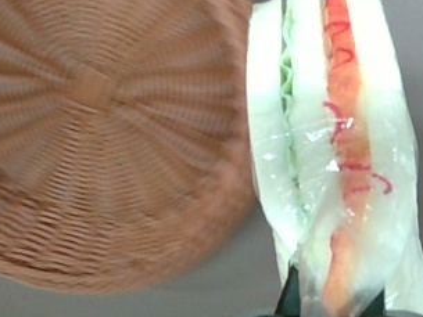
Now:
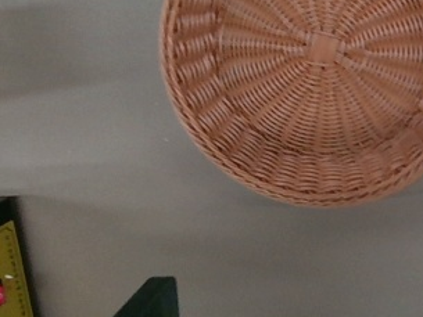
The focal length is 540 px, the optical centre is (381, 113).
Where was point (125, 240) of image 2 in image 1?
out of view
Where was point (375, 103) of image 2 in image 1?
[144, 169]
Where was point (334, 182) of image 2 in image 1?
[62, 256]
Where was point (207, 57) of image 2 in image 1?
out of view
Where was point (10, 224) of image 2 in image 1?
out of view
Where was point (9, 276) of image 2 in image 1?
out of view
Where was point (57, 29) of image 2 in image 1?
out of view
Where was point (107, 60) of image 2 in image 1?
out of view
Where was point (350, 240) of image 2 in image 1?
out of view
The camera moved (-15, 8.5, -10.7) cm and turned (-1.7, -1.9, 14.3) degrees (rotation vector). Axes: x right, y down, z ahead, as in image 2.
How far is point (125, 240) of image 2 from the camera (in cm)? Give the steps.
Match in image 1: out of view, so can't triangulate
Depth by eye ≈ 58.0 cm
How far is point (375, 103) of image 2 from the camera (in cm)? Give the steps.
Match in image 1: (144, 169)
Lens distortion: small
Without the rotation = (144, 169) rotated by (1.7, 1.9, -14.3) degrees = (185, 206)
Parallax in x = 185 - 375 = -190 px
Pixels from centre = 185 - 381 = -196 px
Depth = (focal length * move right - pixels from centre * move ahead) / parallax = (540 * (-15) - (-196) * (-10.7)) / (-190) = (-8100 - 2097.2) / (-190) = -10197.2 / (-190) = 53.7 cm
